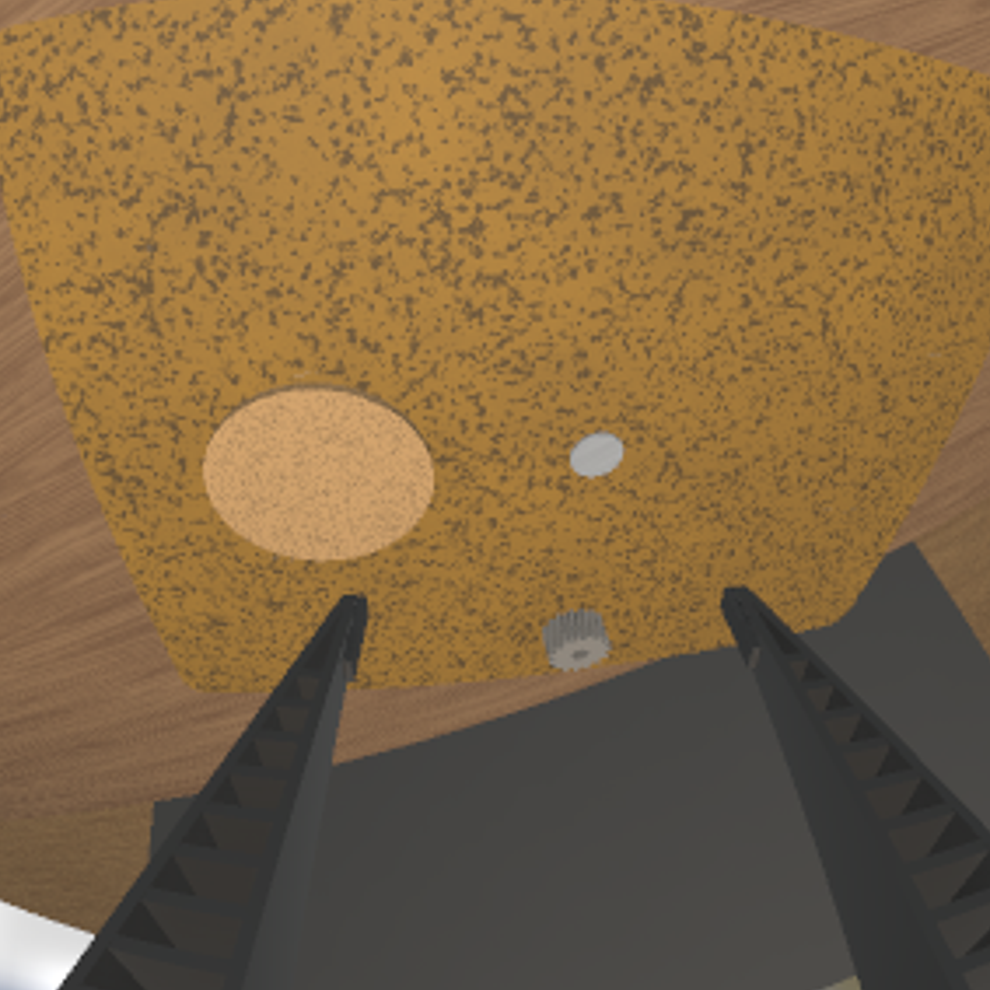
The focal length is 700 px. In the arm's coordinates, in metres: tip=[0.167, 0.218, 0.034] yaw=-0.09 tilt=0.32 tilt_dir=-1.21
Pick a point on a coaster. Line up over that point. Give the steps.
Coaster: at (320, 470)
Where the gripper would land: (472, 313)
Gap right in the picture ≈ -0.057 m
Gap up in the picture ≈ -0.055 m
Picture right, in the arm's axes = (cos(yaw), sin(yaw)) = (cos(-0.09), sin(-0.09)) = (0.996, -0.090)
Picture up, in the arm's axes = (-sin(yaw), cos(yaw)) = (0.090, 0.996)
Move = gap right × picture right + gap up × picture up = -0.057 × (0.996, -0.090) + (-0.055) × (0.090, 0.996) = (-0.062, -0.050) m
New position = tip + move = (0.167, 0.218) + (-0.062, -0.050) = (0.105, 0.168) m
Length of the move = √((-0.062)² + (-0.050)²) = 0.080 m
Lined up before the move (within 0.02 m)? 0.080 ≥ 0.02, so no
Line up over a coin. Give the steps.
Coin: at (596, 453)
Where the gripper would land: (472, 313)
Gap right in the picture ≈ 0.046 m
Gap up in the picture ≈ -0.063 m
Picture right, in the arm's axes = (cos(yaw), sin(yaw)) = (cos(-0.09), sin(-0.09)) = (0.996, -0.090)
Picture up, in the arm's axes = (-sin(yaw), cos(yaw)) = (0.090, 0.996)
Move = gap right × picture right + gap up × picture up = 0.046 × (0.996, -0.090) + (-0.063) × (0.090, 0.996) = (0.040, -0.067) m
New position = tip + move = (0.167, 0.218) + (0.040, -0.067) = (0.207, 0.151) m
Length of the move = √(0.040² + (-0.067)²) = 0.078 m
Lined up before the move (within 0.02 m)? 0.078 ≥ 0.02, so no
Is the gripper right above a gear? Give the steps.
Gear: at (575, 638)
Where the gripper would land: (472, 313)
Gap right in the picture ≈ 0.042 m
Gap up in the picture ≈ -0.166 m
Picture right, in the arm's axes = (cos(yaw), sin(yaw)) = (cos(-0.09), sin(-0.09)) = (0.996, -0.090)
Picture up, in the arm's axes = (-sin(yaw), cos(yaw)) = (0.090, 0.996)
Move = gap right × picture right + gap up × picture up = 0.042 × (0.996, -0.090) + (-0.166) × (0.090, 0.996) = (0.027, -0.169) m
New position = tip + move = (0.167, 0.218) + (0.027, -0.169) = (0.194, 0.049) m
Length of the move = √(0.027² + (-0.169)²) = 0.171 m
Lined up (within 0.02 m)? 0.171 ≥ 0.02, so no
